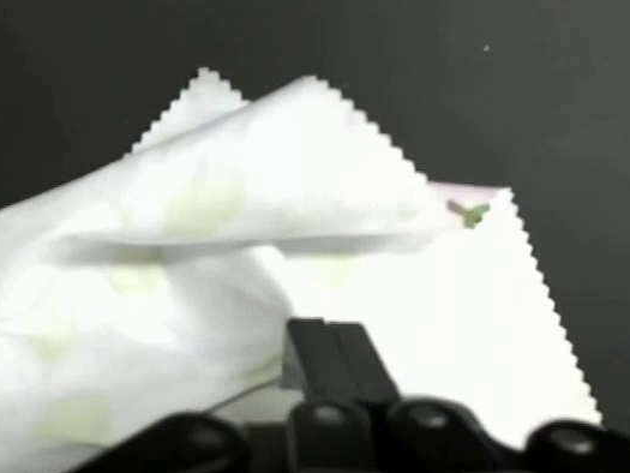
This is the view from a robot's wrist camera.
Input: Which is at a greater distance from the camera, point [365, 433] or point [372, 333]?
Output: Point [372, 333]
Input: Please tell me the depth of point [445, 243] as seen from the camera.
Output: 208 mm
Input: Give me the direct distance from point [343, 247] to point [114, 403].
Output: 63 mm
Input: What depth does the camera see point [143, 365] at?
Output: 194 mm
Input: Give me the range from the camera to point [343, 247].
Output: 203 mm
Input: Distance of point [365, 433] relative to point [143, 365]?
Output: 83 mm
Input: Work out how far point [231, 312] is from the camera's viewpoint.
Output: 198 mm
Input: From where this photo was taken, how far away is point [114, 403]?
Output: 191 mm
